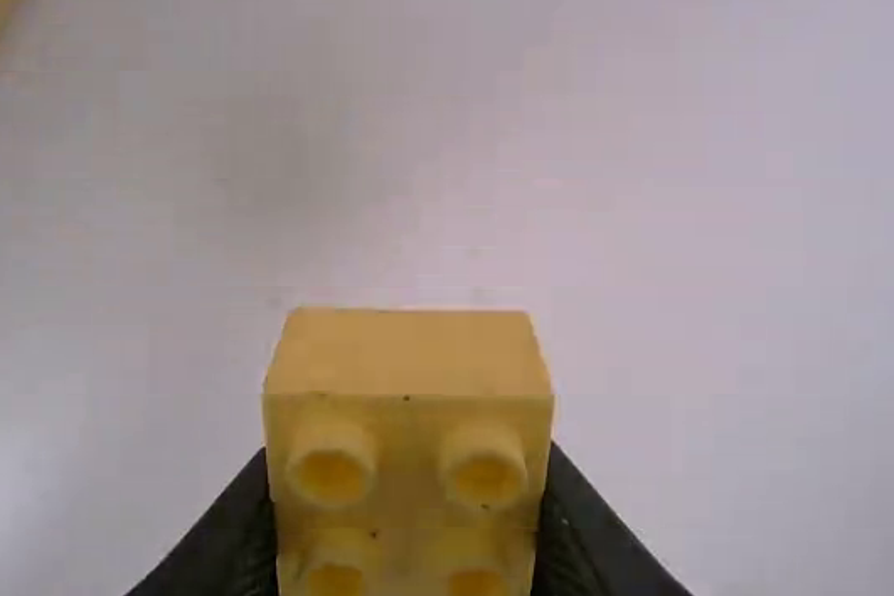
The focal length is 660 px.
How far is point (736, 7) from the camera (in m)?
0.184
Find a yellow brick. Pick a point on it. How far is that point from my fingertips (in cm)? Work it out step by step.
Where the fingertips would meet: at (406, 477), depth ≈ 9.5 cm
Yellow brick: at (409, 418), depth ≈ 7.3 cm
Forward = object depth − fingertip depth = 7.3 − 9.5 = -2.2 cm
Right of the fingertips ≈ 0.0 cm
Down from the fingertips ≈ -1.4 cm
Distance = √(forward² + right² + down²) = √((-2.2)² + 0.0² + (-1.4)²) = 2.6 cm
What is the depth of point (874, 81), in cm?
19.8
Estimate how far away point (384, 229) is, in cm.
18.5
